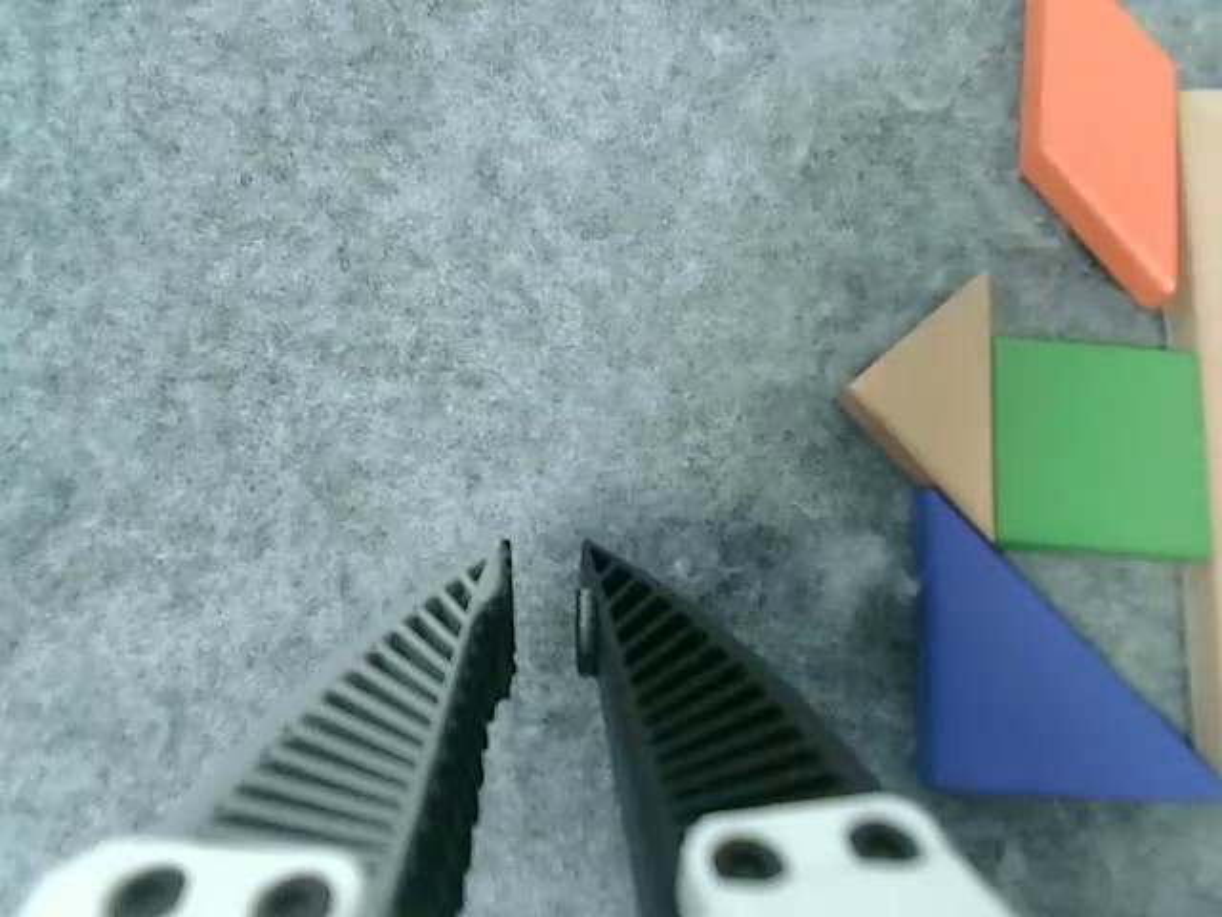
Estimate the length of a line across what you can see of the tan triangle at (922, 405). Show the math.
True size ~ 2.4 cm
Opposite edges: (844, 407), (991, 405)
Apparent size = sqrt((991 - 844)**2 + (407 - 405)**2) = 147 px
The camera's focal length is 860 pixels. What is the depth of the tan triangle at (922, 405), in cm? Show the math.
Distance = focal length * true size / apparent size = 860 * 2.4 / 147 = 14.0 cm
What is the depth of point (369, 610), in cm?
15.1
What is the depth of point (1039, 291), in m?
0.160
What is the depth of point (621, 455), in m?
0.155
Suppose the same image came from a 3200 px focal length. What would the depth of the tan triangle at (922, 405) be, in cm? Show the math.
Distance = focal length * true size / apparent size = 3200 * 2.4 / 147 = 52.2 cm
